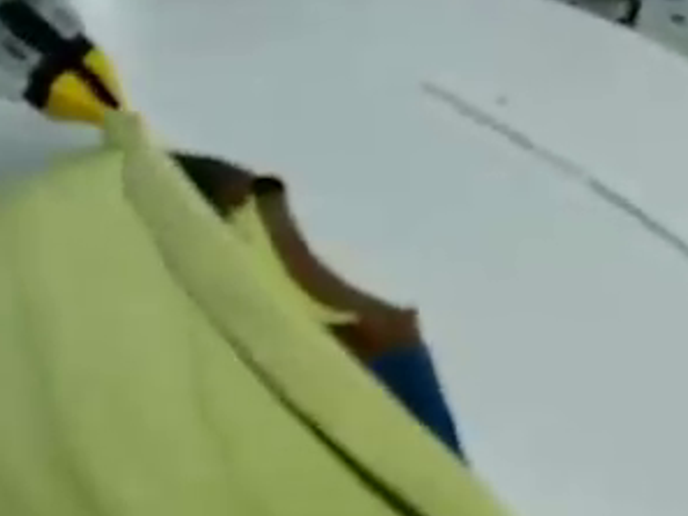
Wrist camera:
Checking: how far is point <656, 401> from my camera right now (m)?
0.165 meters
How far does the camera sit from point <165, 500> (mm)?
139 millimeters
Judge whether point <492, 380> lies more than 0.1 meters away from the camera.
Yes
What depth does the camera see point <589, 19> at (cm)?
75.6 centimeters
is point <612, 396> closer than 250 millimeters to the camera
Yes
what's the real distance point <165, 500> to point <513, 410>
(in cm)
13.0 centimeters
